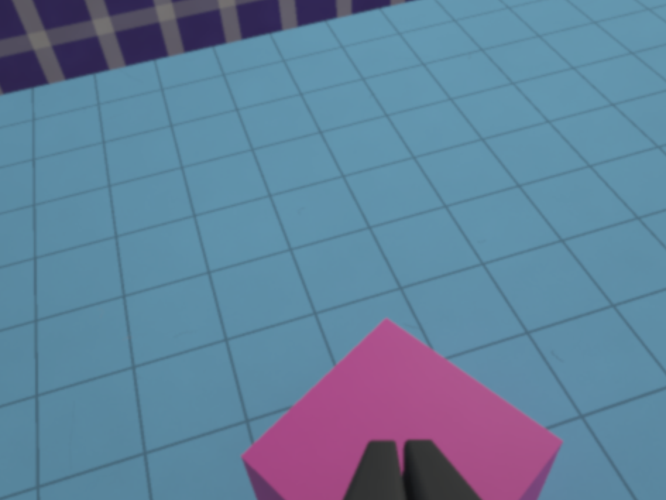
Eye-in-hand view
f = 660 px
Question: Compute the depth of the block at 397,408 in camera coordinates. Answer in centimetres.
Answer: 11.1 centimetres from the camera.

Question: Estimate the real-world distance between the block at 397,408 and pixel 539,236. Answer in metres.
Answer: Close to 0.091 metres.

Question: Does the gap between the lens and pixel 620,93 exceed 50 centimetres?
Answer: no

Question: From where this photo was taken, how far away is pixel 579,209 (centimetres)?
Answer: That's 19.0 centimetres.

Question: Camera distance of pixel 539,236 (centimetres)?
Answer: Roughly 18.4 centimetres from the viewpoint.

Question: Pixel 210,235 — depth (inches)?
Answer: Pixel 210,235 sits about 7.5 inches away.

